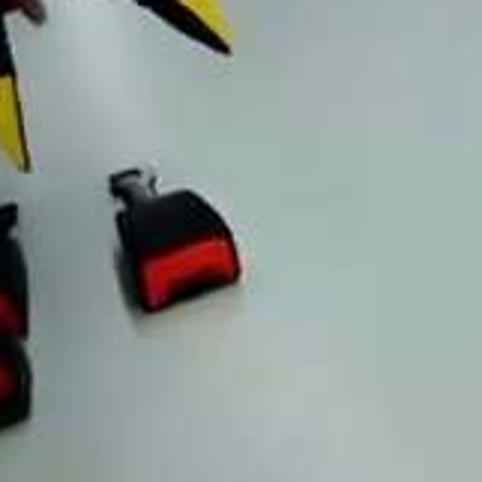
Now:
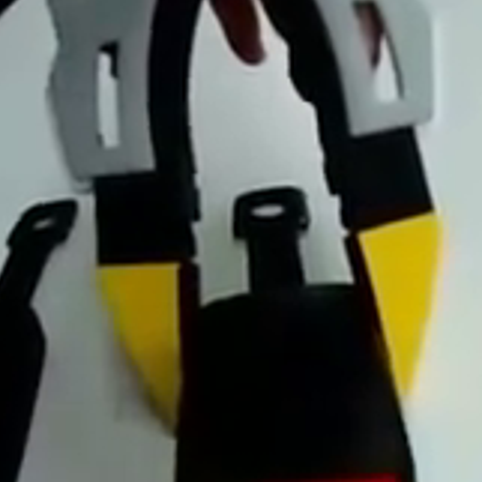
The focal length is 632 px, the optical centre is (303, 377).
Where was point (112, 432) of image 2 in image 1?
[69, 287]
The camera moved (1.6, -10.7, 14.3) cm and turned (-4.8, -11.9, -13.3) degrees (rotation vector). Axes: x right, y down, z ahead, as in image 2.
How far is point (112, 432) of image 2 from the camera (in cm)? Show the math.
Same point in image 1: (69, 287)
Lens distortion: too large to triangulate
Estimated depth ≈ 17.4 cm
